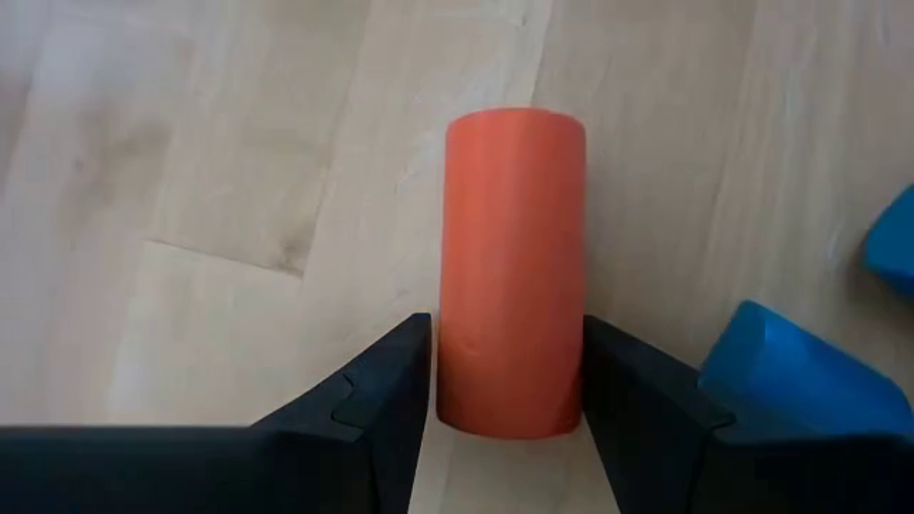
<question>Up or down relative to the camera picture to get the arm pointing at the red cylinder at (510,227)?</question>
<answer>up</answer>
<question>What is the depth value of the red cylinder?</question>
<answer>8.1 cm</answer>
